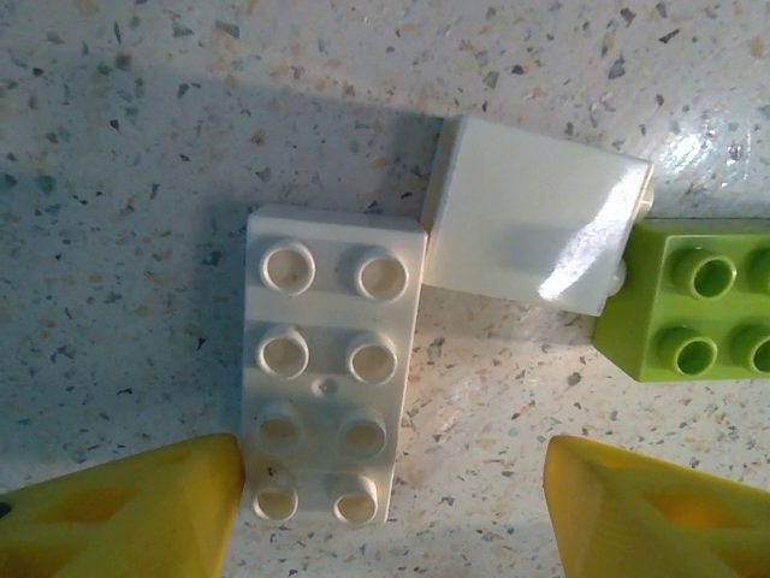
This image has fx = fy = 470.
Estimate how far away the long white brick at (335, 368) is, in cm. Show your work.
Real size ≈ 3.1 cm
Edge pixels: (243, 361), (407, 374)
Size in pixels = √((407 - 243)² + (374 - 361)²) = 165 px
Distance from the camera = focal length · real size / size in pixels = 470 · 3.1 / 165 = 8.8 cm
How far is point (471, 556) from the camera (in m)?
0.130
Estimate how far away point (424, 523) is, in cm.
12.5
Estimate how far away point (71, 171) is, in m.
0.093
